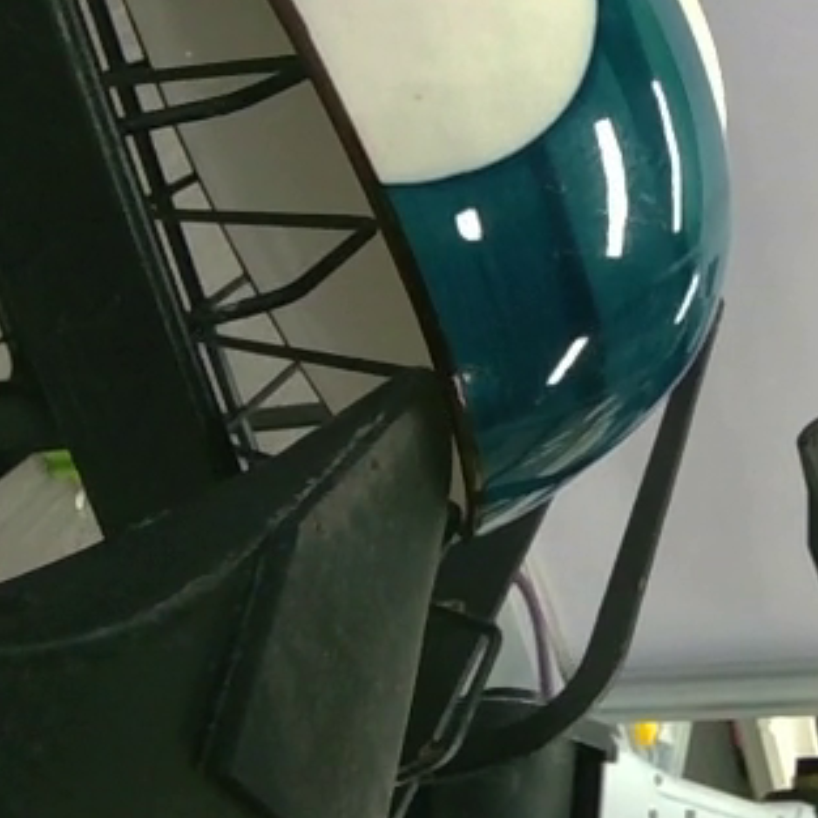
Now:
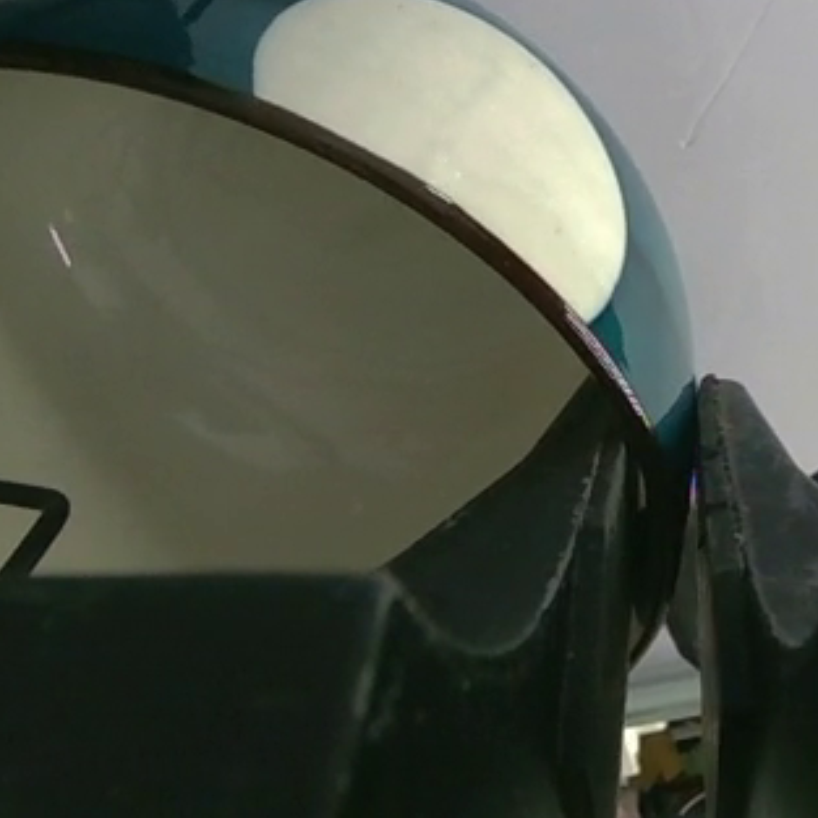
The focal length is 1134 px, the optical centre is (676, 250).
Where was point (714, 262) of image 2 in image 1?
out of view
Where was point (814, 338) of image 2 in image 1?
out of view
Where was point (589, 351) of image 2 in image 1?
moved
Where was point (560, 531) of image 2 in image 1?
on the gripper
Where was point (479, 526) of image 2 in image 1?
on the gripper
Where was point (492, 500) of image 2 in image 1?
on the gripper
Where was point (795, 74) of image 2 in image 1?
out of view
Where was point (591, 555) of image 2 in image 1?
on the gripper
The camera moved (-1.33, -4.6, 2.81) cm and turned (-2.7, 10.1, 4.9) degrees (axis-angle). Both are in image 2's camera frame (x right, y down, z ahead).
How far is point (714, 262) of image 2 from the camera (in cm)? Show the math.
Same point in image 1: out of view, so can't triangulate
Depth: about 67.5 cm
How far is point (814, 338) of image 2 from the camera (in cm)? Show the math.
Same point in image 1: out of view, so can't triangulate
Depth: about 70.3 cm
